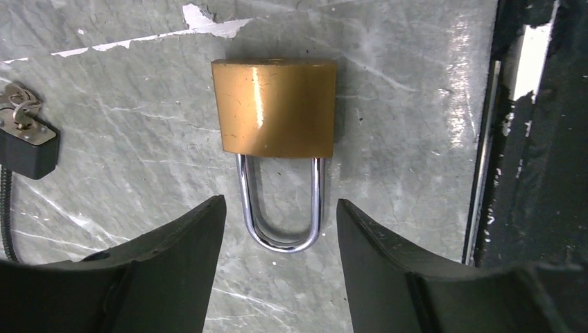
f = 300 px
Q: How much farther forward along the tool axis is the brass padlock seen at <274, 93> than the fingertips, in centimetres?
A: 2.8 centimetres.
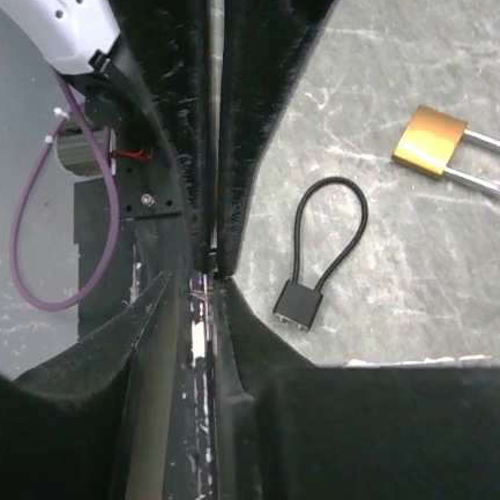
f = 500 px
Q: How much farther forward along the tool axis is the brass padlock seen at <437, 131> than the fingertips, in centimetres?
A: 26.1 centimetres.
